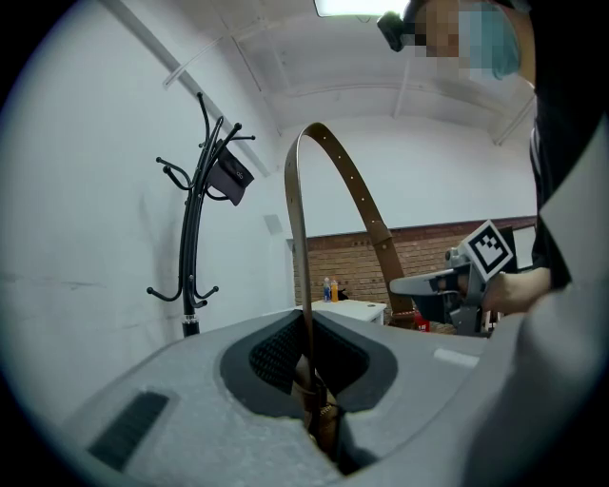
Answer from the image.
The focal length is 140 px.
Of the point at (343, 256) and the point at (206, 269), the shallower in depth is the point at (206, 269).
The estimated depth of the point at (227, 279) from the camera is 0.9 m.
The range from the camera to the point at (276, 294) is 1.5 m.
